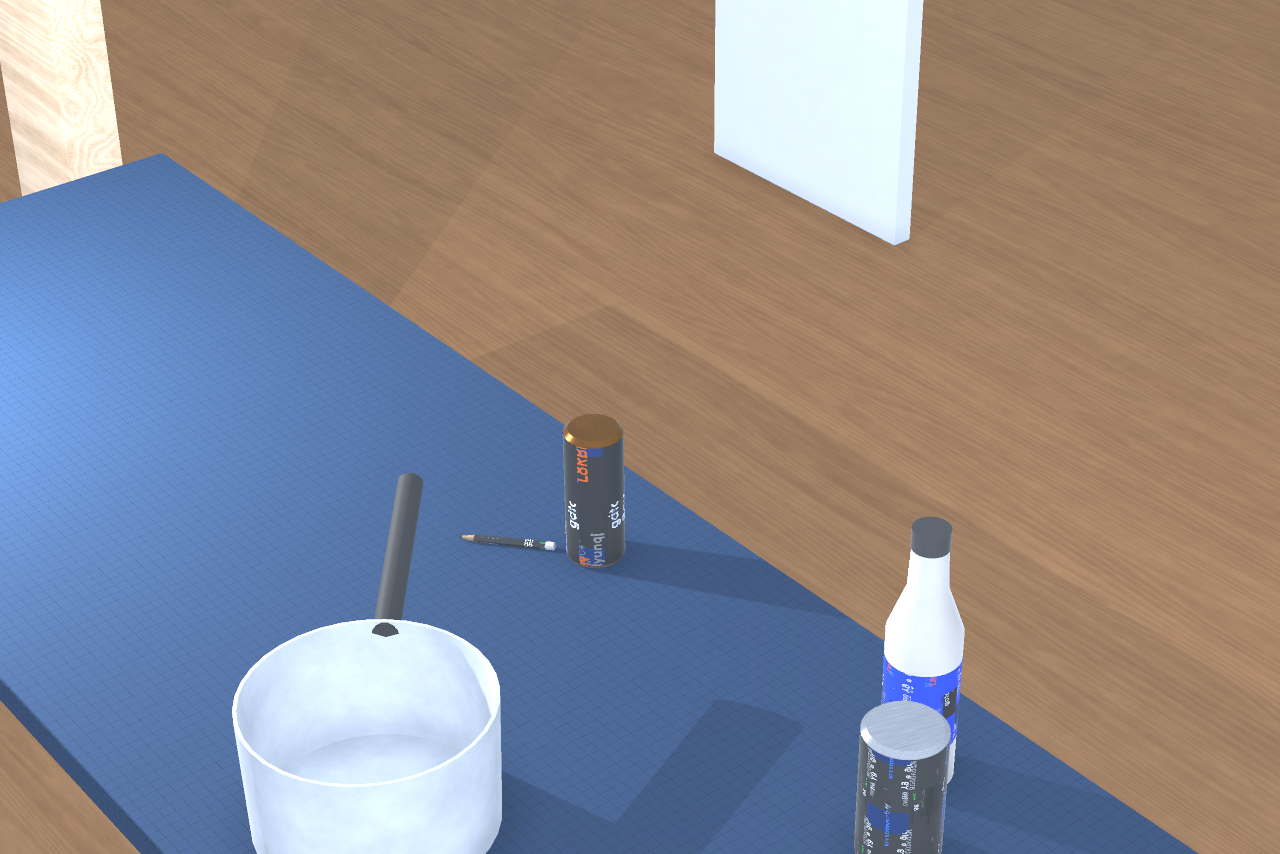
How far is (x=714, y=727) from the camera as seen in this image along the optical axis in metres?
1.916

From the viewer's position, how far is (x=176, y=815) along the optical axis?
183.1 cm

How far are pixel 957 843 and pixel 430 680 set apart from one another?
1.410 feet

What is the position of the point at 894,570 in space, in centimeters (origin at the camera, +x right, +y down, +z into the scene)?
(37.6, 21.2, 348.9)

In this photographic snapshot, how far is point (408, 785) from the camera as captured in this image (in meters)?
1.693

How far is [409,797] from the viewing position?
1699 millimetres

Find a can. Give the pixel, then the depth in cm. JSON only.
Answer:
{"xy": [902, 780], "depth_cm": 171.0}

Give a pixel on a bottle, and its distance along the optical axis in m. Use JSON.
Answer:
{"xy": [926, 631], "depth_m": 1.769}

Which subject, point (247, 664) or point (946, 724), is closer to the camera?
point (946, 724)

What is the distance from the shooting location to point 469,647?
182.1 centimetres

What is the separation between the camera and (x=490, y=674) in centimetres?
179.7

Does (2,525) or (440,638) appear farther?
(2,525)

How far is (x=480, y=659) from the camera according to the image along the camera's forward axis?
181.2 cm

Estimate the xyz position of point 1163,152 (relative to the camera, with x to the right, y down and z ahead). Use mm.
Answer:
(1040, -545, 4689)

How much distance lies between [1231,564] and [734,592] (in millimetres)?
1628

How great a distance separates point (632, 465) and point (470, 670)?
1.912m

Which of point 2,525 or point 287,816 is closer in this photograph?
point 287,816

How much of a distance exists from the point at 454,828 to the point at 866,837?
306 millimetres

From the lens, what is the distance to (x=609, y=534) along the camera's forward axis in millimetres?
2086
